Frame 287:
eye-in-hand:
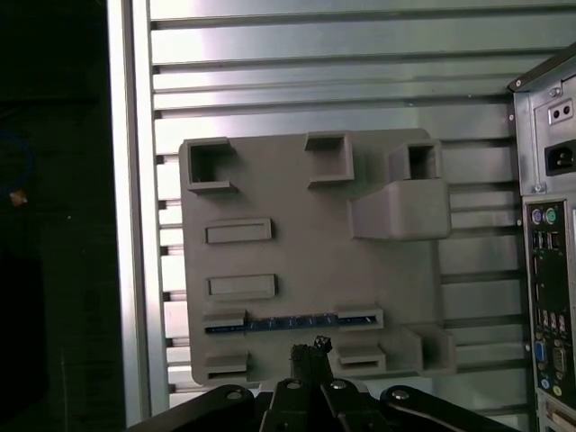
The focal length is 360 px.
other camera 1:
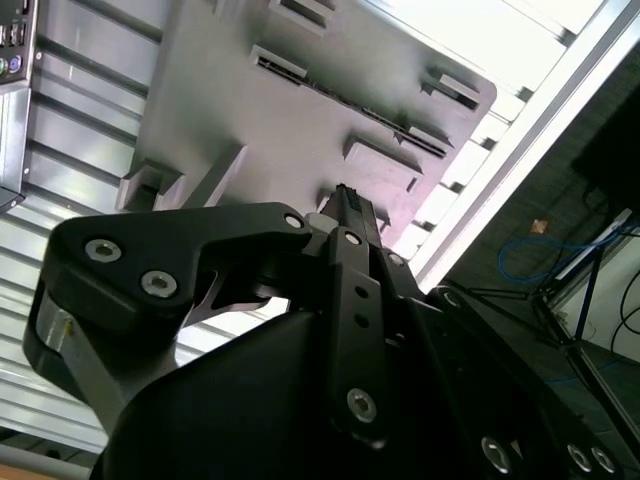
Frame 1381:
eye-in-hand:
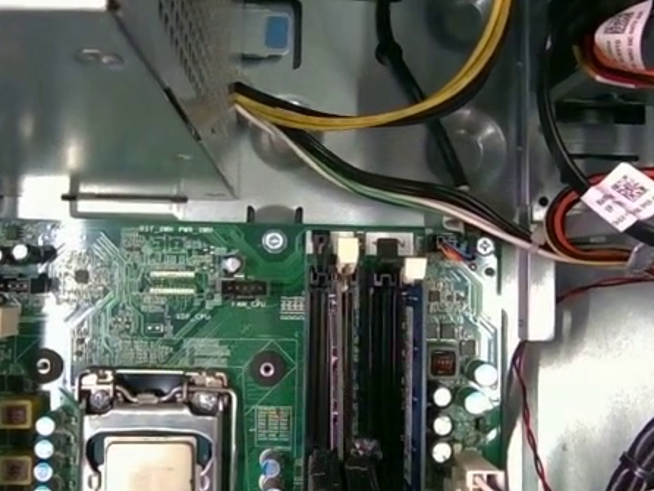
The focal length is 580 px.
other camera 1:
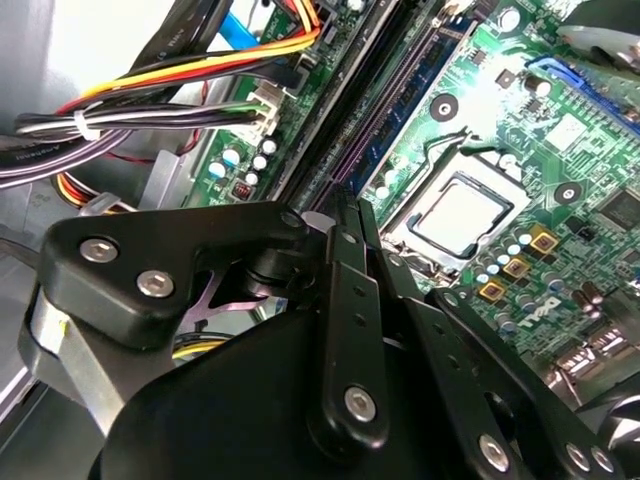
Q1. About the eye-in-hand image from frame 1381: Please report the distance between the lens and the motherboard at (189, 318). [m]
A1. 0.195

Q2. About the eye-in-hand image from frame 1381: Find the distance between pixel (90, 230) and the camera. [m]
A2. 0.195

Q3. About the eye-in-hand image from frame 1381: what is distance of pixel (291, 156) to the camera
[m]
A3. 0.209

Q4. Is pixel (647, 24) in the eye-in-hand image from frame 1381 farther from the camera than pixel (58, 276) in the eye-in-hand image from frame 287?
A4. no

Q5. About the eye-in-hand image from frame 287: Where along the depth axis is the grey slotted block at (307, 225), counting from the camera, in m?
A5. 0.305

